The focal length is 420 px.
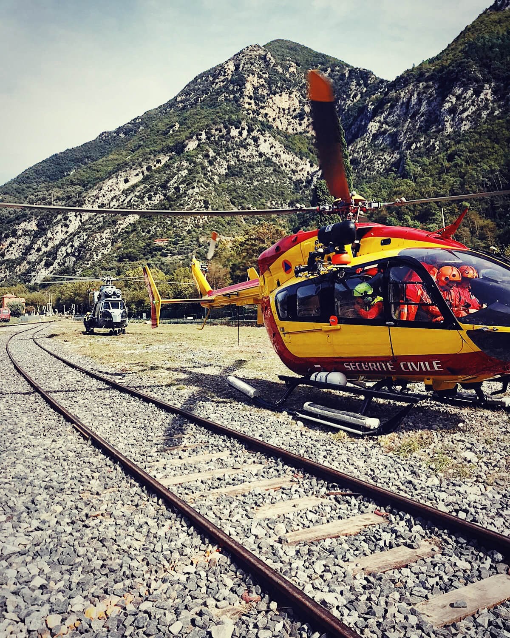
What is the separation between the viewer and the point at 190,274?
67.8 meters

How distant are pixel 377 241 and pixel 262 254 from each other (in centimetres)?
332

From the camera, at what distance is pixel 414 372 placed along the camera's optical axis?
6.68 meters

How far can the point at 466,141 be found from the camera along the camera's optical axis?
74438 millimetres

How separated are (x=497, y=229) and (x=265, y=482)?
59.0 metres

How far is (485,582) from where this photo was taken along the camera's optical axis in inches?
122

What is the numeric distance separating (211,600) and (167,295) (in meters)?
62.7

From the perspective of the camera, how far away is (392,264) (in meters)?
6.55

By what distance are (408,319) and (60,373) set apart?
11862 millimetres

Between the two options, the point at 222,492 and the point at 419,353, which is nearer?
the point at 222,492

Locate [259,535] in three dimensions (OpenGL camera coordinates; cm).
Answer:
(4, -201, -386)

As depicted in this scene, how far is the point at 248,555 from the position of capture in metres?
3.33

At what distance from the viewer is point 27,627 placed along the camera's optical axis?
275 centimetres

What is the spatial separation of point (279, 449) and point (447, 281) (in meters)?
3.42

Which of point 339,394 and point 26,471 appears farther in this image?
point 339,394

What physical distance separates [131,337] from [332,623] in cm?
2804

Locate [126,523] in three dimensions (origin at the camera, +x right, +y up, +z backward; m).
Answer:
(-1.28, -2.05, -4.16)

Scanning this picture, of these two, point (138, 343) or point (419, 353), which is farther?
point (138, 343)

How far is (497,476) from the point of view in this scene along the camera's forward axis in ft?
16.4

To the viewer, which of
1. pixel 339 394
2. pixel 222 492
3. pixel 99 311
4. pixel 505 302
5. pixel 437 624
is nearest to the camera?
pixel 437 624

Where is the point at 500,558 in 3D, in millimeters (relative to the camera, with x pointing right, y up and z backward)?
(1976, -1931, -3354)

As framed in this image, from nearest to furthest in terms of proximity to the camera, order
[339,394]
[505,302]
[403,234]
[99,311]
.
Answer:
[505,302]
[403,234]
[339,394]
[99,311]

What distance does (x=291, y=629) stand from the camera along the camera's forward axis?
105 inches
